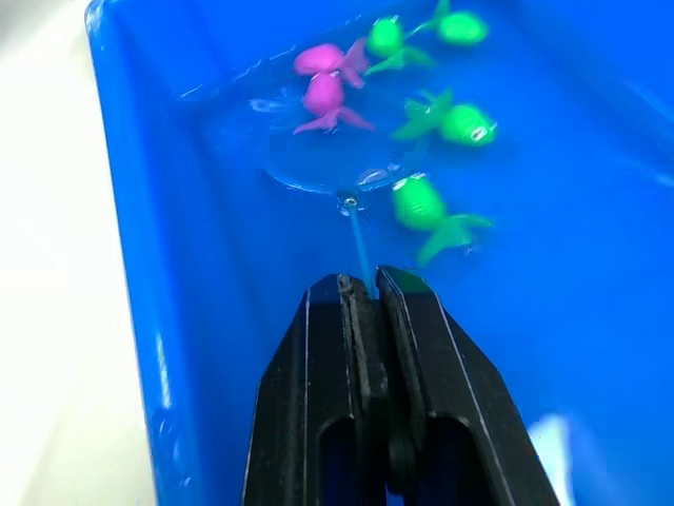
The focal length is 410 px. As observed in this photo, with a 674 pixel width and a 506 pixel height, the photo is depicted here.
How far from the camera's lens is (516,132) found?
165mm

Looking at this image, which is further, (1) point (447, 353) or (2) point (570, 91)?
(2) point (570, 91)

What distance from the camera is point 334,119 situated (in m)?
0.184

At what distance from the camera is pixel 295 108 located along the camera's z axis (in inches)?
7.62

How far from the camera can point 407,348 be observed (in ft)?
0.208

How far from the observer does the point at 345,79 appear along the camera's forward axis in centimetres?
19.1

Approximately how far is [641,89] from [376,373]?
171 millimetres

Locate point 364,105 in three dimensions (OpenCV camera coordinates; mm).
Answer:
(12, -64, 185)

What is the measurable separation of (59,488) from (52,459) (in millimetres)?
13

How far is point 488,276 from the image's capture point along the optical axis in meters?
0.140

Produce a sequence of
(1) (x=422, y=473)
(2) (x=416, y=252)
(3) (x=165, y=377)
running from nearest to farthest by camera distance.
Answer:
1. (1) (x=422, y=473)
2. (3) (x=165, y=377)
3. (2) (x=416, y=252)

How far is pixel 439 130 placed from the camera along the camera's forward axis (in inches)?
6.71

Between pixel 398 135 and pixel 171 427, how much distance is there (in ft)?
0.452

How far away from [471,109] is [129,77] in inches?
5.19

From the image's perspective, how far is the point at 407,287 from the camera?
0.247ft

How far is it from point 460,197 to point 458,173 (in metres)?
0.011

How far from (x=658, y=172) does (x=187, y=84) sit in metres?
0.203

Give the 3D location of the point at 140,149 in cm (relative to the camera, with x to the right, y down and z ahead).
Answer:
(-5.9, -3.0, 12.3)

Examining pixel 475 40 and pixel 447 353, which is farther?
pixel 475 40

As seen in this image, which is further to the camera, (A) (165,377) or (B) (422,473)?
(A) (165,377)

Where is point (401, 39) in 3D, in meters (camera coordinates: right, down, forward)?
(0.031, -0.102, 0.199)

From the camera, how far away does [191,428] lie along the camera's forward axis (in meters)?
0.081

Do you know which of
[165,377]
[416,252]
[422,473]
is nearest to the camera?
[422,473]
